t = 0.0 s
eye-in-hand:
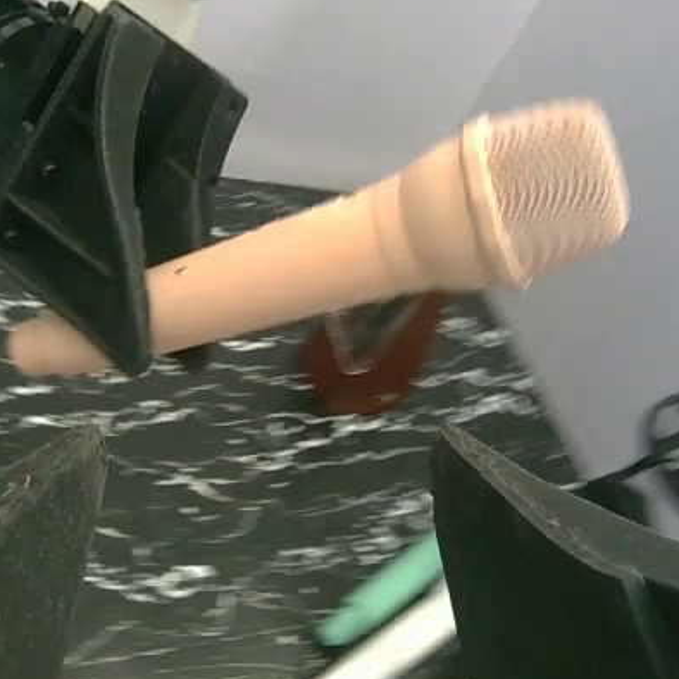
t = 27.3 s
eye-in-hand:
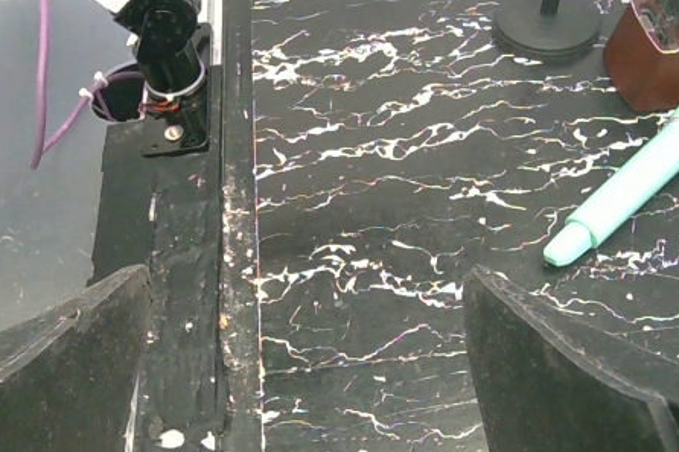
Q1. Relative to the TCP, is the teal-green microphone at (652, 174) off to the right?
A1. yes

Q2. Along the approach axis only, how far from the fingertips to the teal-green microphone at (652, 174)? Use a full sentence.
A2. For the fingertips to be even with the teal-green microphone at (652, 174), the arm must advance 248 mm.

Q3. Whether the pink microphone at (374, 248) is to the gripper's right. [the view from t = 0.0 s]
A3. yes

